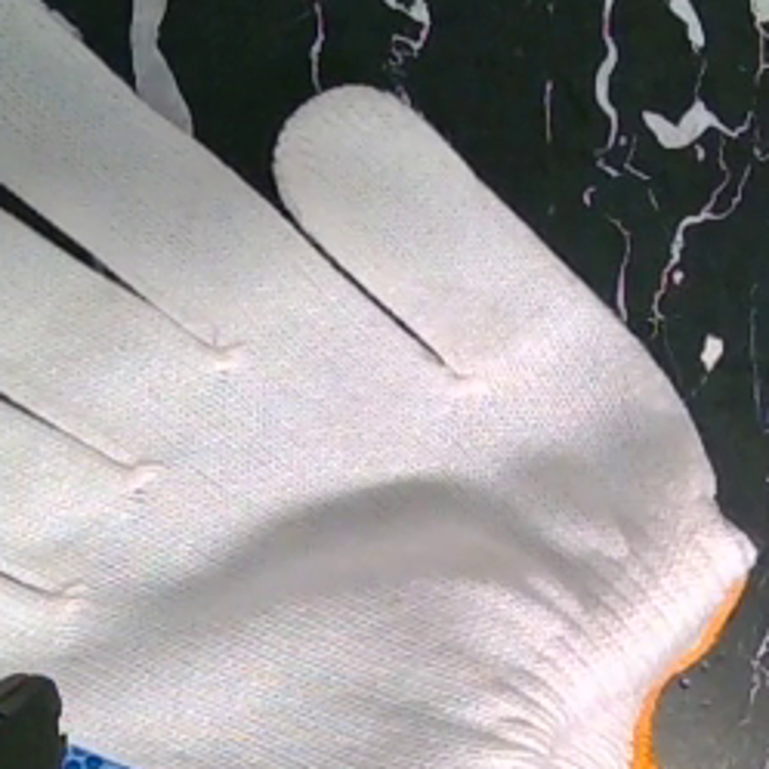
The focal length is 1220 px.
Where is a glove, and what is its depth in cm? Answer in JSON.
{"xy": [335, 504], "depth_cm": 23.3}
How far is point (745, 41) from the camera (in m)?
0.252
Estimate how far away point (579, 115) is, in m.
0.244
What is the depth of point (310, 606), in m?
0.218
